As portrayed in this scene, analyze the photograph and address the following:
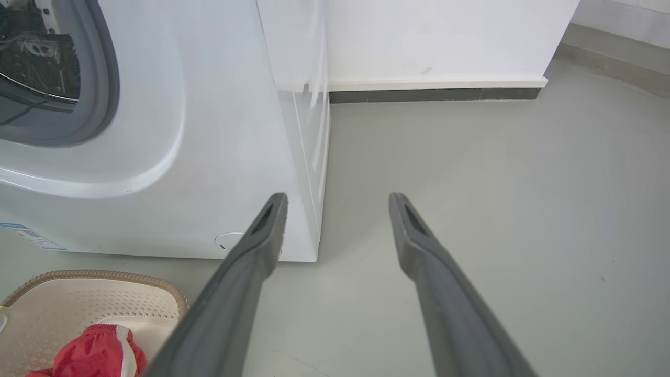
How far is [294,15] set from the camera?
0.28m

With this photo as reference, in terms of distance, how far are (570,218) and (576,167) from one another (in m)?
0.18

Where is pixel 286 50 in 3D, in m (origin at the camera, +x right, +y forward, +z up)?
(-0.044, 0.241, 0.128)

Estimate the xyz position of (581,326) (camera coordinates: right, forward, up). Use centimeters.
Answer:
(42.0, 40.8, -23.9)

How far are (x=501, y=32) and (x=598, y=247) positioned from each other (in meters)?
0.58

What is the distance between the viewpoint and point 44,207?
376mm

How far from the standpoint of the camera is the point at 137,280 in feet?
1.15

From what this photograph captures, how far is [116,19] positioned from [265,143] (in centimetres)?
15.0

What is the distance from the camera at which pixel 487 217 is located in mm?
559

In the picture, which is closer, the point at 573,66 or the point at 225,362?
the point at 225,362

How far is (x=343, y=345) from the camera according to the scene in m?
0.42

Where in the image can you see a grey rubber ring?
[107,78]

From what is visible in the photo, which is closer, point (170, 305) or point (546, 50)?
point (170, 305)

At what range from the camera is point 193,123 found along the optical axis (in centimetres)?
24.1

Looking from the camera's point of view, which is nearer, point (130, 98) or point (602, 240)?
point (130, 98)

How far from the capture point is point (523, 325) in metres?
0.42

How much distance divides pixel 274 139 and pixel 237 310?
208 millimetres

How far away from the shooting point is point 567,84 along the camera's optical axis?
86.7cm
